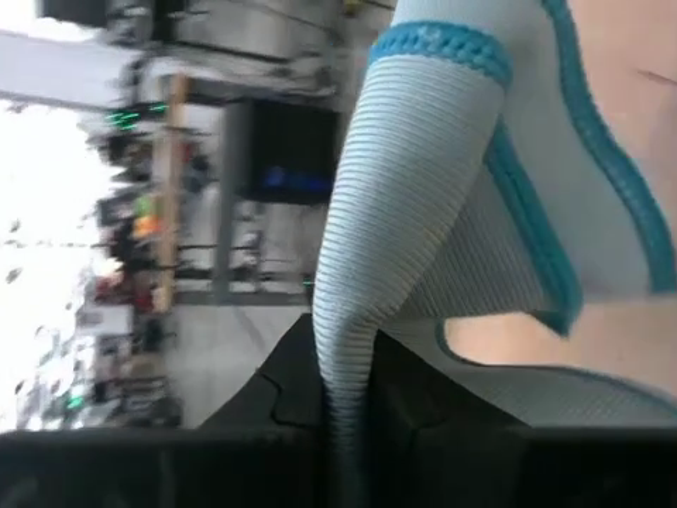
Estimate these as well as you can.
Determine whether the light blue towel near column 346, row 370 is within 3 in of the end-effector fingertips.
yes

